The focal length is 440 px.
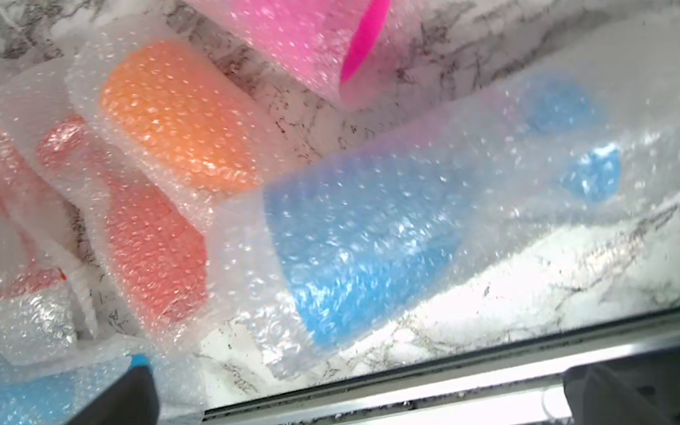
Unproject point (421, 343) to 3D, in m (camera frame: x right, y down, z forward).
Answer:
(0.063, 0.089, 0.342)

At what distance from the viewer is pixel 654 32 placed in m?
0.23

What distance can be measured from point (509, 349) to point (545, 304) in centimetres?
4.2

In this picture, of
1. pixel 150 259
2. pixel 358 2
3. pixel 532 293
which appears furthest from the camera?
pixel 150 259

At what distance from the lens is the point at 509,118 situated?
0.21 meters

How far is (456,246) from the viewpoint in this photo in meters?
0.21

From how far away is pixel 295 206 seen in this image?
20.8cm

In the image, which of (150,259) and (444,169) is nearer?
(444,169)

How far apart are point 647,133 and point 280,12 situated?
0.20 meters

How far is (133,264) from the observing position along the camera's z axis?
0.34 metres

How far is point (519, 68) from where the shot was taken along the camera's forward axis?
0.27 meters

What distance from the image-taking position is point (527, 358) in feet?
1.01

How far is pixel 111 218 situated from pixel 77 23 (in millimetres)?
205

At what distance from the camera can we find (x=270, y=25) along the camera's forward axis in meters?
0.25

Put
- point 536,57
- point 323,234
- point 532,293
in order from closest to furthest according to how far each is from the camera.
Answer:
point 323,234 → point 536,57 → point 532,293

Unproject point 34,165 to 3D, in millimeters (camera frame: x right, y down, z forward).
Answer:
(-252, -39, 380)

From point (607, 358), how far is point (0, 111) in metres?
0.49

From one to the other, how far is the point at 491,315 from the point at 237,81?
26.5 centimetres

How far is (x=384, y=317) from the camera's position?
0.710 feet

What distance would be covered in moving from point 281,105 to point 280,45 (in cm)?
10.0

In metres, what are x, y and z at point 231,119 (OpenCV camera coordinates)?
(-0.076, -0.063, 0.310)

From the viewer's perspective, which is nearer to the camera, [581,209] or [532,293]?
[581,209]

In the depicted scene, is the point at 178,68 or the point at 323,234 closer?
the point at 323,234
